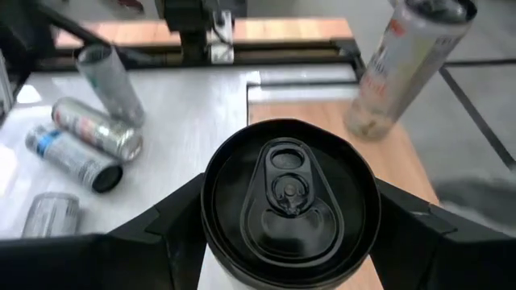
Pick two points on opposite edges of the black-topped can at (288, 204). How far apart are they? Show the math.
Actual size ≈ 5.4 cm
Opposite edges: (201, 204), (380, 204)
Apparent size = 380 − 201 = 179 px
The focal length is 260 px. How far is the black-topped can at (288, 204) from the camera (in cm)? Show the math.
Depth = focal length × actual size ÷ apparent size = 260 × 5.4 ÷ 179 = 7.8 cm
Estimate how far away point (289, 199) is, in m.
0.079
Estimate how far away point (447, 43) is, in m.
0.203
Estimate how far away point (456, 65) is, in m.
1.872
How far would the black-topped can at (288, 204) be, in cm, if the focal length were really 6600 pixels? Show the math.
Depth = focal length × actual size ÷ apparent size = 6600 × 5.4 ÷ 179 = 199.1 cm
